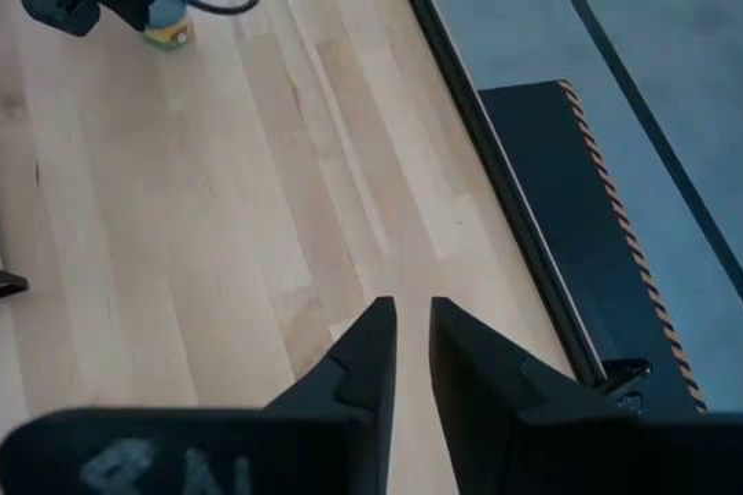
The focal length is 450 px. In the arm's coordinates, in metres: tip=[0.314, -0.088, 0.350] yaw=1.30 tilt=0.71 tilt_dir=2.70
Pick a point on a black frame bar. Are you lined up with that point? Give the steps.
Black frame bar: pixel (7, 283)
Where the gripper would land if it went straight down: (318, 380)
Error right in the image ≈ -0.290 m
Error up in the image ≈ 0.078 m
Image right, in the arm's axes = (cos(yaw), sin(yaw)) = (cos(1.30), sin(1.30)) = (0.267, 0.964)
Image up, in the arm's axes = (-sin(yaw), cos(yaw)) = (-0.964, 0.267)
Move = error right * image right + error up * image up = -0.290 * (0.267, 0.964) + 0.078 * (-0.964, 0.267) = (-0.153, -0.259) m
New position = tip + move = (0.314, -0.088) + (-0.153, -0.259) = (0.161, -0.347) m
Length of the move = sqrt((-0.153)^2 + (-0.259)^2) = 0.301 m
Lined up (within 0.02 m)? 0.301 >= 0.02, so no
